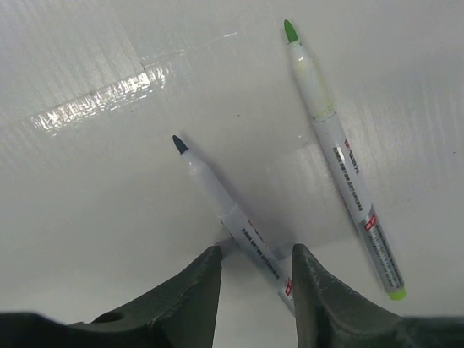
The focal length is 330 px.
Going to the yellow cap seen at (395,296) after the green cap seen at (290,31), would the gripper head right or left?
right
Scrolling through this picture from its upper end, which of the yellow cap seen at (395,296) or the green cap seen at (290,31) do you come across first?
the green cap
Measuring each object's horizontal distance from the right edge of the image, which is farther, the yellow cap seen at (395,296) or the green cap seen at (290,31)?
the green cap
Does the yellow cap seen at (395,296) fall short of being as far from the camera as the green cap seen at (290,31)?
no
